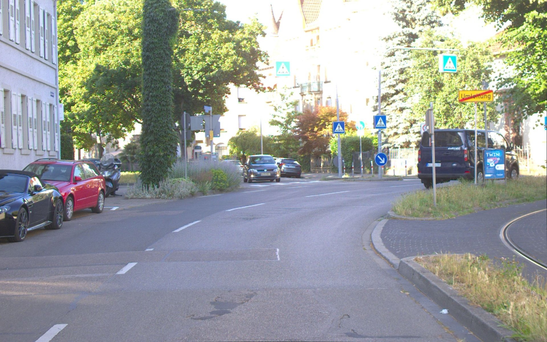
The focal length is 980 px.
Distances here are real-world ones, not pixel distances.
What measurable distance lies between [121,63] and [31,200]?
38.1 m

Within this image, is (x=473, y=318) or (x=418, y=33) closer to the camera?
(x=473, y=318)

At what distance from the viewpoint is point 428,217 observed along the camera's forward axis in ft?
68.5

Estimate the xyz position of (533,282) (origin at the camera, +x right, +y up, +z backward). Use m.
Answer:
(2.70, -1.18, -10.06)

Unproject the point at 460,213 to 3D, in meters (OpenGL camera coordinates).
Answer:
(4.18, -1.02, -21.63)

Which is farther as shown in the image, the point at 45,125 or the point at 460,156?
the point at 45,125

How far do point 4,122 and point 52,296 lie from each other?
1964 centimetres

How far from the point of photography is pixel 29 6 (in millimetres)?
34404

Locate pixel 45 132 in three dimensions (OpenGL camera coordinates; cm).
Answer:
(-827, 126, -3566)

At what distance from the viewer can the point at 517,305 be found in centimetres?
863

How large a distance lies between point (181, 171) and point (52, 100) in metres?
7.59

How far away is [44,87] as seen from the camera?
119 feet

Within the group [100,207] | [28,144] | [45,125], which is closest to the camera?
[100,207]

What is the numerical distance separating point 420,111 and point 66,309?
49.0 meters

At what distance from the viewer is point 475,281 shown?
33.7 ft

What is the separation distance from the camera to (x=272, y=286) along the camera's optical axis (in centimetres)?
1147

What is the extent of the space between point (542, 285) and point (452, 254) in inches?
140

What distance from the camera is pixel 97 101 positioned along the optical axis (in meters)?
63.5

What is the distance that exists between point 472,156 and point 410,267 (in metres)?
19.5

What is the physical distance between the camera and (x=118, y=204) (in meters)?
29.8

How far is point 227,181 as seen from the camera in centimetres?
3543

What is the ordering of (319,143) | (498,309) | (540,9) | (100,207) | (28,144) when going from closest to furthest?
1. (498,309)
2. (100,207)
3. (540,9)
4. (28,144)
5. (319,143)

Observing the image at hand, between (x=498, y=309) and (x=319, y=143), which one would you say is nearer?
(x=498, y=309)
